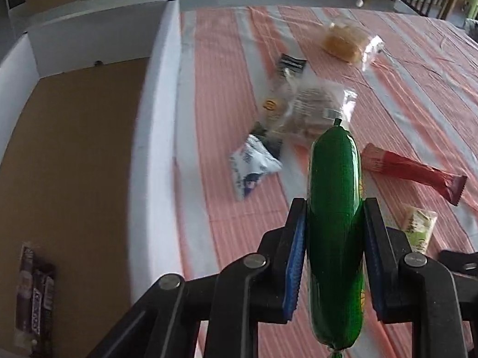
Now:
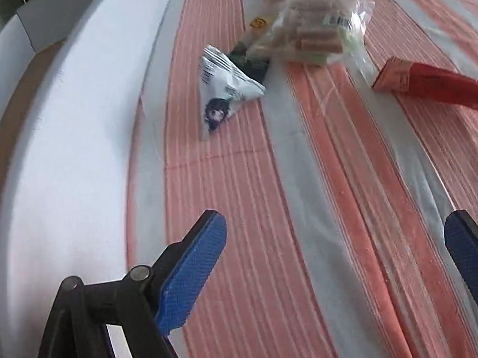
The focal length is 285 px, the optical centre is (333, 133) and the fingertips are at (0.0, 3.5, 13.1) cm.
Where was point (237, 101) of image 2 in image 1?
[264, 174]
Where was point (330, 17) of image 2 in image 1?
[327, 111]
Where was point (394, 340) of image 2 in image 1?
[382, 341]
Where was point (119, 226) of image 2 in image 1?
[179, 264]
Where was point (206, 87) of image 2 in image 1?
[246, 165]
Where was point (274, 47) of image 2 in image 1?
[287, 132]
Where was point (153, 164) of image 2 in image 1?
[198, 217]
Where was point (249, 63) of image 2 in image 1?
[268, 143]
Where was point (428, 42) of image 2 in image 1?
[394, 128]
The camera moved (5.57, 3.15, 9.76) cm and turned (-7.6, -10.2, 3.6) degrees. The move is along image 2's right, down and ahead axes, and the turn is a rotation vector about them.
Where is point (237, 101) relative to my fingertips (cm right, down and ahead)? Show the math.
Same point in image 1: (264, 174)
Lens distortion: small
Without the rotation = (264, 174) rotated by (7.6, 10.2, -3.6) degrees = (318, 138)
Disparity in x = 318 - 237 = 81 px
Pixels from centre = 318 - 333 = -15 px
Depth = (focal length · move right - pixels from centre · move ahead) / disparity = (285 · 5.57 - (-15) · 9.76) / 81 = (1587.45 - (-146.4)) / 81 = 1733.85 / 81 = 21.4 cm
Right of the camera ≈ -7.6 cm
Down from the camera ≈ -2.6 cm
From the fingertips = (right, down, depth) - fingertips = (-7.6, -2.6, 21.4) - (0.0, 3.5, 13.1) = (-7.6, -6.1, 8.3) cm
Between the fingers? no
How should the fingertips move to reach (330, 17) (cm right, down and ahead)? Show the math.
Same point in image 1: (327, 111)
Lens distortion: too large to triangulate
Depth ≈ 25.0 cm
Right of the camera ≈ -0.3 cm
Down from the camera ≈ -10.9 cm
From the fingertips = (right, down, depth) - fingertips = (-0.3, -10.9, 25.0) - (0.0, 3.5, 13.1) = (-0.3, -14.4, 11.9) cm
Between the fingers? no
